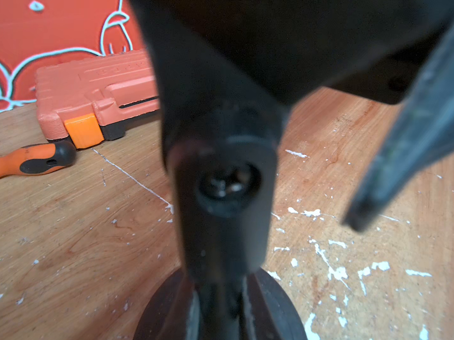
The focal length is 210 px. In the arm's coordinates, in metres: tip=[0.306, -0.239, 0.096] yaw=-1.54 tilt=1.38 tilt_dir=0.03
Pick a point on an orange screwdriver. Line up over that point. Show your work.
Orange screwdriver: at (35, 160)
Spot straight below the gripper: (221, 334)
Offset right in the image ≈ -0.209 m
Offset up in the image ≈ 0.139 m
Image right, in the arm's axes = (cos(yaw), sin(yaw)) = (cos(-1.54), sin(-1.54)) = (0.031, -1.000)
Image up, in the arm's axes = (-sin(yaw), cos(yaw)) = (1.000, 0.031)
Move = offset right × image right + offset up × image up = -0.209 × (0.031, -1.000) + 0.139 × (1.000, 0.031) = (0.133, 0.213) m
New position = tip + move = (0.306, -0.239) + (0.133, 0.213) = (0.439, -0.026) m
Length of the move = √(0.133² + 0.213²) = 0.251 m
Lined up before the move (within 0.02 m)? 0.251 ≥ 0.02, so no
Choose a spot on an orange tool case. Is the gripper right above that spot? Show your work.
Orange tool case: at (94, 93)
Spot straight below the gripper: (221, 334)
Offset right in the image ≈ -0.171 m
Offset up in the image ≈ 0.230 m
Image right, in the arm's axes = (cos(yaw), sin(yaw)) = (cos(-1.54), sin(-1.54)) = (0.031, -1.000)
Image up, in the arm's axes = (-sin(yaw), cos(yaw)) = (1.000, 0.031)
Move = offset right × image right + offset up × image up = -0.171 × (0.031, -1.000) + 0.230 × (1.000, 0.031) = (0.225, 0.178) m
New position = tip + move = (0.306, -0.239) + (0.225, 0.178) = (0.531, -0.061) m
Length of the move = √(0.225² + 0.178²) = 0.287 m
Lined up (within 0.02 m)? 0.287 ≥ 0.02, so no
